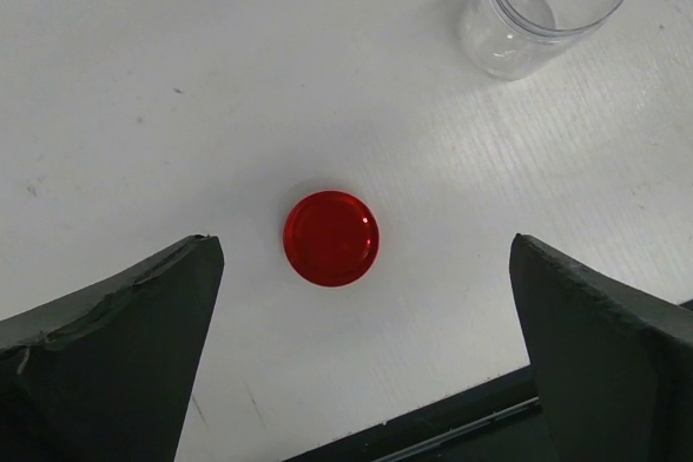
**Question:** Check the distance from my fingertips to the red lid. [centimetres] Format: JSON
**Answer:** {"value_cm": 19.9}

